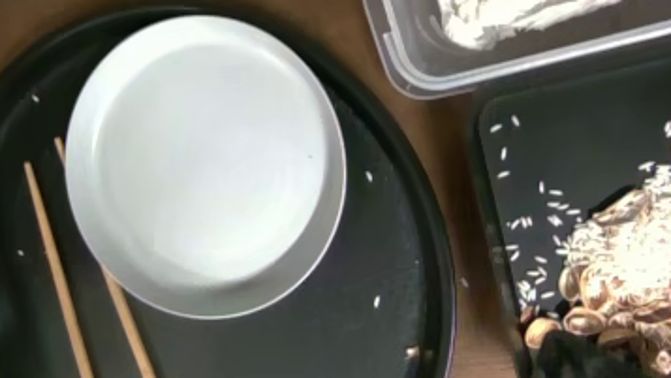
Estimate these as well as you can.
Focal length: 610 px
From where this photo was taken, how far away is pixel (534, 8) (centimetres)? 33.2 centimetres
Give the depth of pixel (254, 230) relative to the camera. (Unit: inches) 15.1 inches
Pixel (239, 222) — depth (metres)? 0.385 metres
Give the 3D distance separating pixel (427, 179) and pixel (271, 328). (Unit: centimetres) 13.5 centimetres
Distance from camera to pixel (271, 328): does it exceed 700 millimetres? no
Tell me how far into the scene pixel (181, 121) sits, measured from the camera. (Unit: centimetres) 38.4 centimetres
